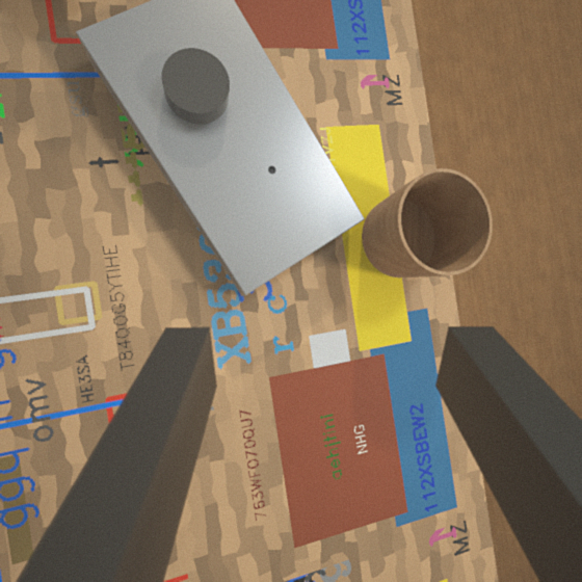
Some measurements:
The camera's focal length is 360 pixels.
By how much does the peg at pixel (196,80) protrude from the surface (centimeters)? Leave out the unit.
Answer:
1.2
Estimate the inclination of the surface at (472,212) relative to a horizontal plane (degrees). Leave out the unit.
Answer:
88
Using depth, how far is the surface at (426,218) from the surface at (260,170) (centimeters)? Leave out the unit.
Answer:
12.9
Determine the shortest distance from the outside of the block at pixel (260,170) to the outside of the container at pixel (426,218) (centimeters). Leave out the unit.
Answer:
0.8
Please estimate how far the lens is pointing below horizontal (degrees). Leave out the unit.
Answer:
77
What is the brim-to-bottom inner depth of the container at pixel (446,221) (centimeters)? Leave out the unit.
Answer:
5.1
